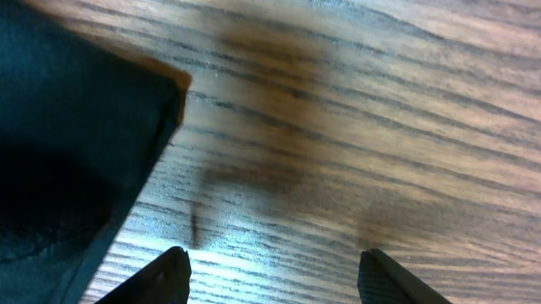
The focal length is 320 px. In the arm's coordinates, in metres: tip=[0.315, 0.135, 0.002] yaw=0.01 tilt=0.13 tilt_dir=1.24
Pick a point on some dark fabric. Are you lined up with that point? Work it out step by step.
Dark fabric: pixel (73, 112)
Where the gripper would land: (271, 243)
Offset right in the image ≈ -0.056 m
Offset up in the image ≈ 0.046 m
Image right, in the arm's axes = (cos(yaw), sin(yaw)) = (cos(0.01), sin(0.01)) = (1.000, 0.010)
Image up, in the arm's axes = (-sin(yaw), cos(yaw)) = (-0.010, 1.000)
Move = offset right × image right + offset up × image up = -0.056 × (1.000, 0.010) + 0.046 × (-0.010, 1.000) = (-0.056, 0.045) m
Target = tip + move = (0.315, 0.135) + (-0.056, 0.045) = (0.259, 0.180) m
Length of the move = √((-0.056)² + 0.045²) = 0.072 m
Lined up (within 0.02 m)? 0.072 ≥ 0.02, so no
